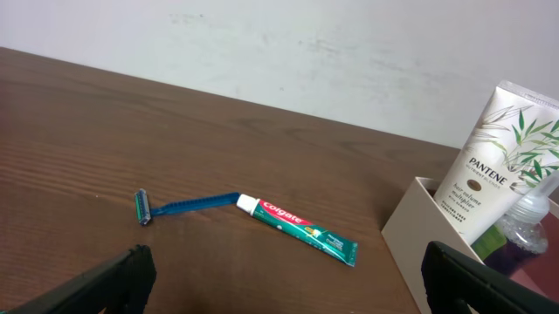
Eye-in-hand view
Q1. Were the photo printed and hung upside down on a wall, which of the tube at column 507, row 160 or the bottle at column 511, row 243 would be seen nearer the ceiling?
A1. The bottle.

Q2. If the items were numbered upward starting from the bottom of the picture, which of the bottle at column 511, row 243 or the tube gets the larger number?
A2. The tube.

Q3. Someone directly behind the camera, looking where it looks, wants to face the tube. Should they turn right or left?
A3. Right.

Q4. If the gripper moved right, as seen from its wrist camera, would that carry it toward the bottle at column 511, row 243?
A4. Yes.

